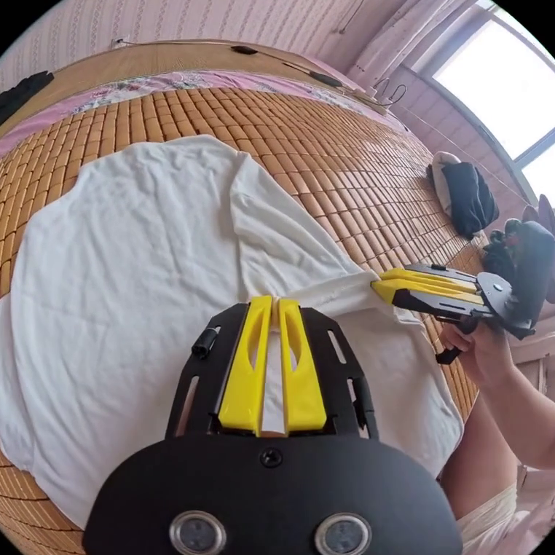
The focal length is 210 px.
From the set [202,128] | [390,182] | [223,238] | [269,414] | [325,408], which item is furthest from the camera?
[390,182]

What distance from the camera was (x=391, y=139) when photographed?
538mm

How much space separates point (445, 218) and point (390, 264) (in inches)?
14.52

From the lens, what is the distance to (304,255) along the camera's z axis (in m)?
0.20

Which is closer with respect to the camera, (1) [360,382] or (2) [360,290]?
(1) [360,382]

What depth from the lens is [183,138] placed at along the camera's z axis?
0.688ft

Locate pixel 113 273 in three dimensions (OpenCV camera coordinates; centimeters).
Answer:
(-13.7, -0.7, 13.9)

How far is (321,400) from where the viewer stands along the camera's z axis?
6.3 centimetres

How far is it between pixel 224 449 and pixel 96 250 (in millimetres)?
190

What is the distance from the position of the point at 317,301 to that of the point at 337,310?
0.083 ft

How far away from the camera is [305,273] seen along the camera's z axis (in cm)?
19.9

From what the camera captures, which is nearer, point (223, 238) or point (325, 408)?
point (325, 408)

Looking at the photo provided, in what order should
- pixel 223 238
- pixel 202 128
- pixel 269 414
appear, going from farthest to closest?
pixel 202 128
pixel 223 238
pixel 269 414

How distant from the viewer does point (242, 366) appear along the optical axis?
7.5cm

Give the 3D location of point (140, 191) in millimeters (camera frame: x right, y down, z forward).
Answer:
(-139, -91, 174)

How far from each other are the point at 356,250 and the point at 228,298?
16.7cm

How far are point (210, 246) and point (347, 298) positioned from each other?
0.462 feet

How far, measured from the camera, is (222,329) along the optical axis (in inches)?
3.62

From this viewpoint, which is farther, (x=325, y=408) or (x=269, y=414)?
(x=269, y=414)

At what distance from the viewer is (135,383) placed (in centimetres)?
12.2

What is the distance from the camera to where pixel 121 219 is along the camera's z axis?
0.16 m

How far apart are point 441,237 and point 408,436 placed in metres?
0.41

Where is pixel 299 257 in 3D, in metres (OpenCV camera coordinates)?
(0.022, -0.020, 0.202)
